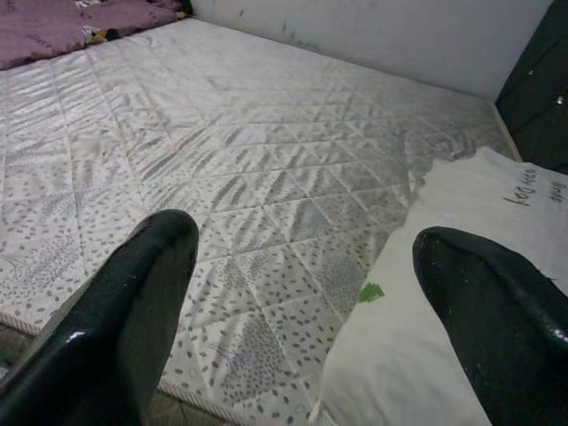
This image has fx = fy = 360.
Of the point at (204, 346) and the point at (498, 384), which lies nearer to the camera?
the point at (498, 384)
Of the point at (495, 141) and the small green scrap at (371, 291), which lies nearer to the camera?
the small green scrap at (371, 291)
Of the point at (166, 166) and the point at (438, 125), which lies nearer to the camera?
the point at (166, 166)
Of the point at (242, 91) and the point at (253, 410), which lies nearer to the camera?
the point at (253, 410)
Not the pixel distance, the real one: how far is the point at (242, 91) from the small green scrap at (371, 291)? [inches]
29.7 inches
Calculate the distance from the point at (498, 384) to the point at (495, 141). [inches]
45.8 inches
